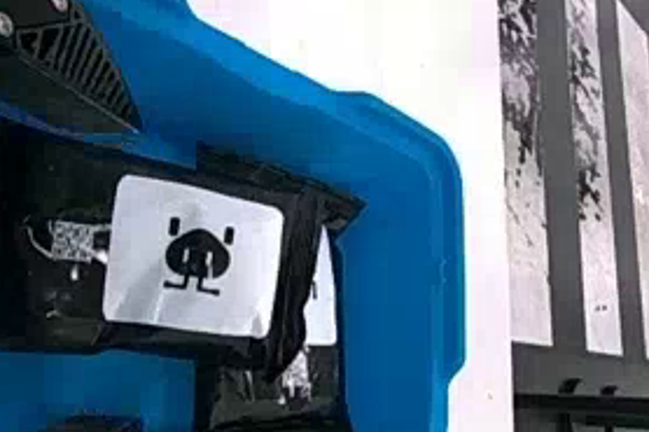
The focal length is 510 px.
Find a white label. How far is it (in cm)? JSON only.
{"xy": [194, 237], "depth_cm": 19.4}
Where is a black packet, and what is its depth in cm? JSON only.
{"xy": [33, 272], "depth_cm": 17.0}
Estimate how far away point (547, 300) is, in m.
2.043
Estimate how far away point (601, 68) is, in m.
2.810
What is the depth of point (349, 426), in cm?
26.5
